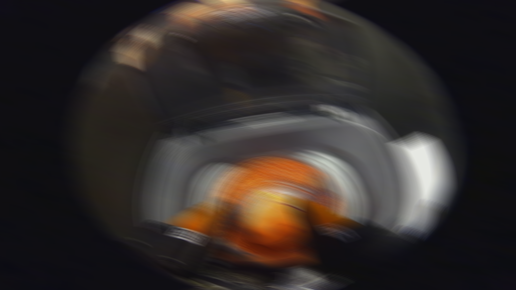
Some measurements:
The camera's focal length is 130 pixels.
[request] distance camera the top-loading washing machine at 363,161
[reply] 161 millimeters
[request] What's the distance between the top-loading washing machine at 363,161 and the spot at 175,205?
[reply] 315 millimeters
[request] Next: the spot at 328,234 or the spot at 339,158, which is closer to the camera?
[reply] the spot at 328,234
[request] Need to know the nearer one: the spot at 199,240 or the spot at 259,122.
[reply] the spot at 199,240
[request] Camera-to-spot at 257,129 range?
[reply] 191 millimeters
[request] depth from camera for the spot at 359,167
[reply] 170 millimeters
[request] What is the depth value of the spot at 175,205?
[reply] 167 millimeters
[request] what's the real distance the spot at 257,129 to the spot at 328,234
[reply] 170 millimeters
